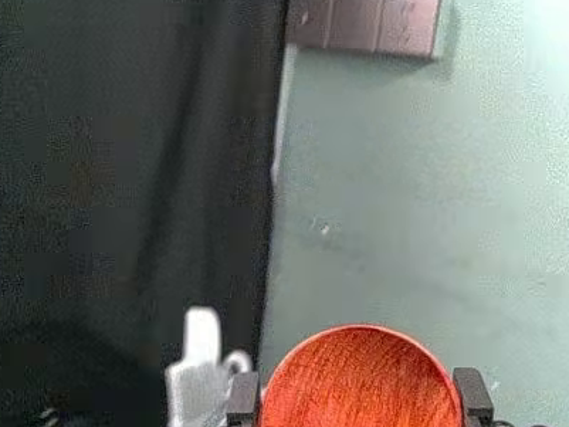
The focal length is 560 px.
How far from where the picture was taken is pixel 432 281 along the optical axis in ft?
2.683

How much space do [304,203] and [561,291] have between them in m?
0.425

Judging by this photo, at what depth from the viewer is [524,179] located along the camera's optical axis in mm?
719

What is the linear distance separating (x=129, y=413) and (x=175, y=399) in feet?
1.358

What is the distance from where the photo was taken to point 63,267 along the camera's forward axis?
2.767ft

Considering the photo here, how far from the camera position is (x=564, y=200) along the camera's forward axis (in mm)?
691

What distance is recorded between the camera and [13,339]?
0.797 meters

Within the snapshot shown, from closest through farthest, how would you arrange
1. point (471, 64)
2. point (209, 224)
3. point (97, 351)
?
1. point (471, 64)
2. point (97, 351)
3. point (209, 224)

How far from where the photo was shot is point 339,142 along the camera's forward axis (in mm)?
897

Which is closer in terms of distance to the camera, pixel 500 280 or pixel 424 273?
pixel 500 280

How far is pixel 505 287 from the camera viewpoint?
29.49 inches

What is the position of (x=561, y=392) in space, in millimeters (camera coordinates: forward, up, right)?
(716, -233, 361)

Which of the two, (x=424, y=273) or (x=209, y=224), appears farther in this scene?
(x=209, y=224)

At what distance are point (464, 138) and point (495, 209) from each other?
0.353 feet

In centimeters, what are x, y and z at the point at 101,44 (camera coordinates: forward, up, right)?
(78.1, 23.6, -25.4)

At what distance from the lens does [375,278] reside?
88.0 centimetres

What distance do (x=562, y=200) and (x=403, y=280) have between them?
0.857ft
